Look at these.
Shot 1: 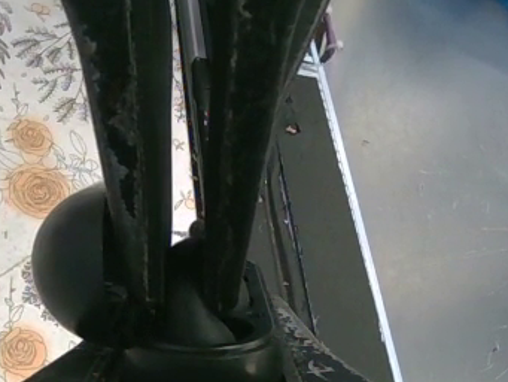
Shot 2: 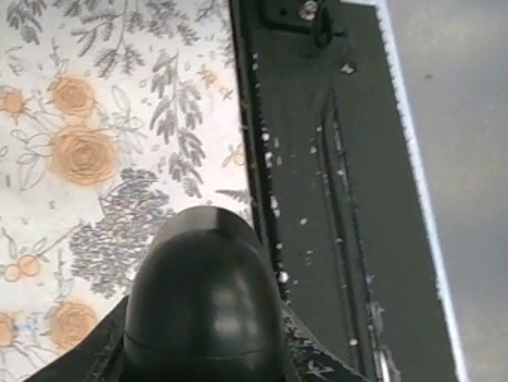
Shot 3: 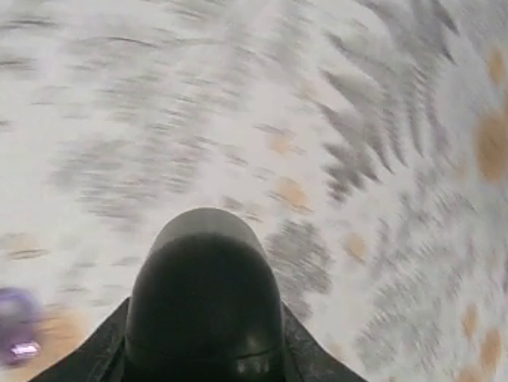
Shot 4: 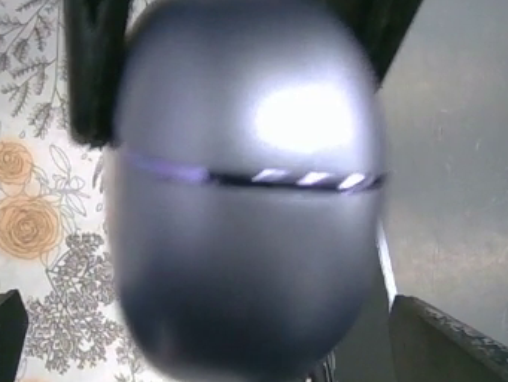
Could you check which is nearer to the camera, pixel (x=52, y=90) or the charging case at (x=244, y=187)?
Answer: Going with the charging case at (x=244, y=187).
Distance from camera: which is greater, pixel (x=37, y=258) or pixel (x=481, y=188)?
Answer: Probably pixel (x=481, y=188).
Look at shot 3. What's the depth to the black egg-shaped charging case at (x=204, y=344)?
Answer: Depth: 8.8 centimetres.
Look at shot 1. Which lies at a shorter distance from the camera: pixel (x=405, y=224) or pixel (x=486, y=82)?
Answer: It looks like pixel (x=405, y=224) is nearer.
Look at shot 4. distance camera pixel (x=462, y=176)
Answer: Estimated at 52.6 centimetres.
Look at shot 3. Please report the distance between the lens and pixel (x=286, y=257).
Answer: The depth is 32.3 centimetres.
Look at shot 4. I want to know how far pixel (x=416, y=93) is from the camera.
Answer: Somewhere near 53.2 centimetres.
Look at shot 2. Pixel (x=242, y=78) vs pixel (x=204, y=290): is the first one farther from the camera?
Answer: yes
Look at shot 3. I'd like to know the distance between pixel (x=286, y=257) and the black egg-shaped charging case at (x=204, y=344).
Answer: Roughly 23.6 centimetres in a straight line.
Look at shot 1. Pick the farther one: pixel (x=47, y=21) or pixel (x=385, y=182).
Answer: Pixel (x=385, y=182), by depth.
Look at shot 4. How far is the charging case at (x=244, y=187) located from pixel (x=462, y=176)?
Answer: About 49.8 centimetres apart.
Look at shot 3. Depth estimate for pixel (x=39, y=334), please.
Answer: Estimated at 23.7 centimetres.
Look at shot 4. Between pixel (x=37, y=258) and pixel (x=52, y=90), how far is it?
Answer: My estimate is 11.2 centimetres.
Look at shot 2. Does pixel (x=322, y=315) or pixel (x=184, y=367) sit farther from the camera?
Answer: That would be pixel (x=322, y=315).
